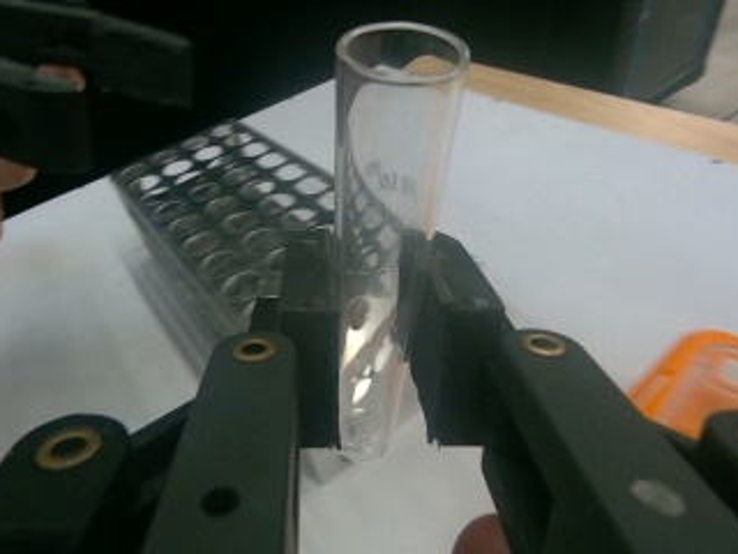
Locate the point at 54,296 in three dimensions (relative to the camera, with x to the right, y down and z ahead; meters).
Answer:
(-0.234, 0.015, 0.354)

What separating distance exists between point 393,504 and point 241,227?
153 millimetres

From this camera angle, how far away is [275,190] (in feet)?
0.930

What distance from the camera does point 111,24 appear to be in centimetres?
17.5

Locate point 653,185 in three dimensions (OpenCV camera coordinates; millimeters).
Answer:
(200, -64, 366)

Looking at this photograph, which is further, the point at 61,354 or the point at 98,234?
the point at 98,234

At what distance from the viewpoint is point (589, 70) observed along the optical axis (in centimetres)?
143.9

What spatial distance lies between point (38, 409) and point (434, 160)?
302 millimetres

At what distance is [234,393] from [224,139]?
31.3 centimetres

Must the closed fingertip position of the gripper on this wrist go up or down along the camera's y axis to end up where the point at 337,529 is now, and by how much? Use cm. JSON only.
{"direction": "down", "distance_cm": 9.9}

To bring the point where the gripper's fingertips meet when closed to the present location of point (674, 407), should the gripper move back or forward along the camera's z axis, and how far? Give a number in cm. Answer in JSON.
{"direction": "forward", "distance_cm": 7.3}

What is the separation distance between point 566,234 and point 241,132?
0.764ft

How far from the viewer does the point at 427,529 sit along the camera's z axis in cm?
20.9

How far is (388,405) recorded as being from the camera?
4.15 inches

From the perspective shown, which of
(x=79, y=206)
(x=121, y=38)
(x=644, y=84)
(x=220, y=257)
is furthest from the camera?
(x=644, y=84)

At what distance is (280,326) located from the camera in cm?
7.9

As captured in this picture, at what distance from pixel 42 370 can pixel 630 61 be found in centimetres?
165.0

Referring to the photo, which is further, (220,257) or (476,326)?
(220,257)

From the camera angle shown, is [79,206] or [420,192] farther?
[79,206]

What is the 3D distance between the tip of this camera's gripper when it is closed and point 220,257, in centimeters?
15.2

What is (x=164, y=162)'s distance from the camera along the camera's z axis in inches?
13.01

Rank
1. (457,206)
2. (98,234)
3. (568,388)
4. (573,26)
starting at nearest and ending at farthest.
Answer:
(568,388) < (457,206) < (98,234) < (573,26)

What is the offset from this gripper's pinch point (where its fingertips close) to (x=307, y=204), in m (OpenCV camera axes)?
(-0.034, -0.048, 0.157)

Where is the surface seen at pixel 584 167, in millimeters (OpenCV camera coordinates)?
(164, -84, 395)

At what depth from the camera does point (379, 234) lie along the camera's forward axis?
0.080 metres

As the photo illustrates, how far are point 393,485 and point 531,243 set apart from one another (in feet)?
0.611

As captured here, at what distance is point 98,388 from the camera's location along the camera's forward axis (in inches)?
11.17
